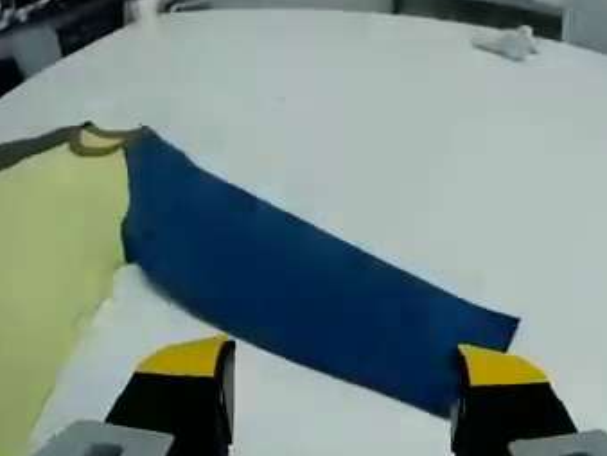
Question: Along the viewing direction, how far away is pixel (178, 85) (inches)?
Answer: 22.7

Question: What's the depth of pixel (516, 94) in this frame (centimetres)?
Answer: 50.1

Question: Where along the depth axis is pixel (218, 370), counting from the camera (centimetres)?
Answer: 9.1

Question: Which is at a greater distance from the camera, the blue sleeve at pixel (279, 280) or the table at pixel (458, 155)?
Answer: table

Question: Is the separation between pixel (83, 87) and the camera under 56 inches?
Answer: yes

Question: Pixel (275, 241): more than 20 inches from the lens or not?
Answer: no

